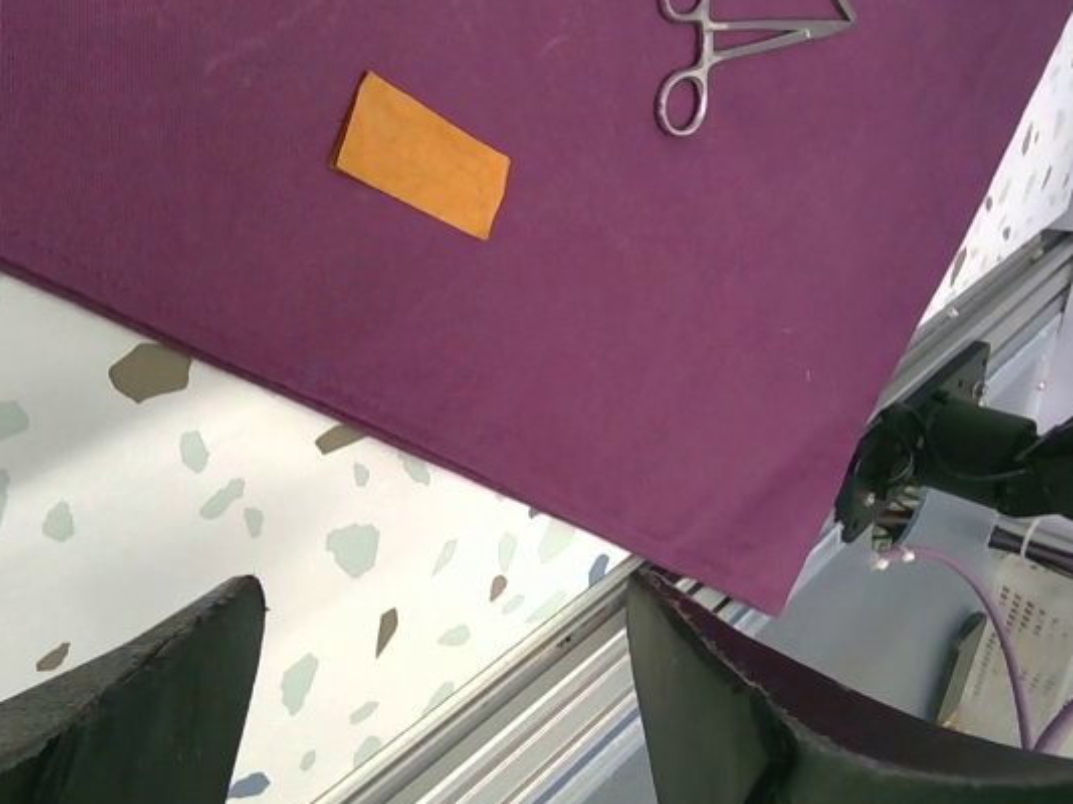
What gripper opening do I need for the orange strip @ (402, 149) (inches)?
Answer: 1.0 in
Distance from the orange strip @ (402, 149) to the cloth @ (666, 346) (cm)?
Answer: 14.9 cm
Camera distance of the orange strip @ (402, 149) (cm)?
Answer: 20.7 cm
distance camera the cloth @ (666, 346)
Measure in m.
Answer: 0.316 m
